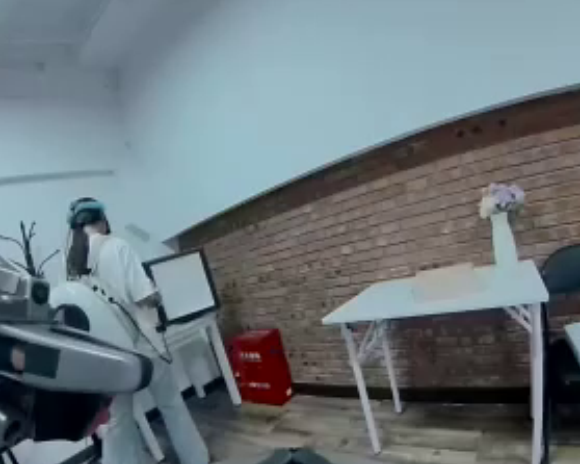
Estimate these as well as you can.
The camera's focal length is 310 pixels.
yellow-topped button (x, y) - Not found.
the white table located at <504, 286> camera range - 3.2 ft.
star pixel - No star in view.
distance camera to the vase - 4.1 ft.
